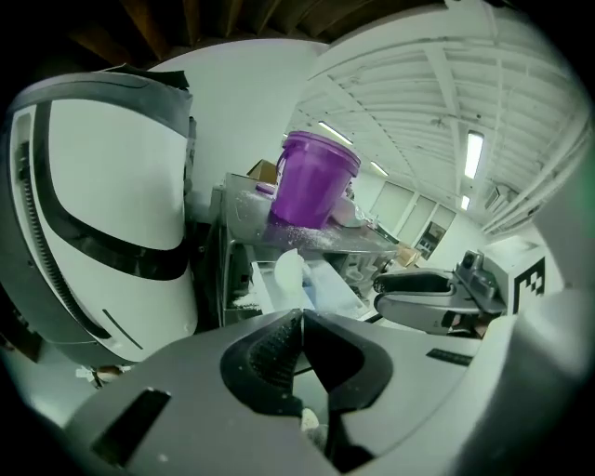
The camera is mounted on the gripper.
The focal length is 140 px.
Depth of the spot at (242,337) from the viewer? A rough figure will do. Looks like 6 cm.
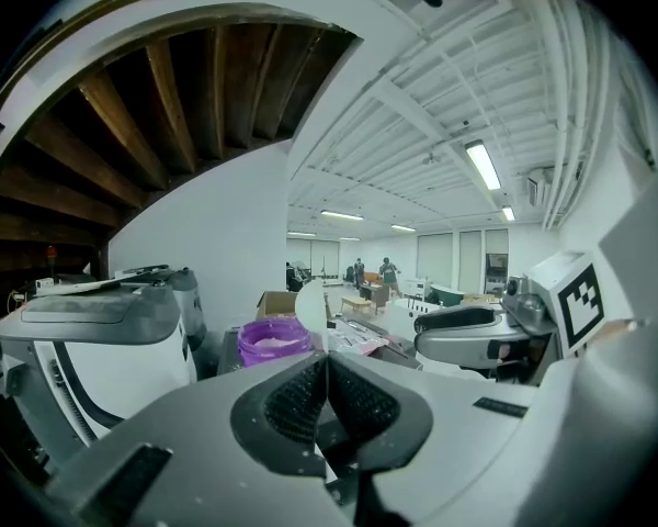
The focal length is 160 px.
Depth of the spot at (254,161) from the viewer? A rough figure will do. Looks like 146 cm.
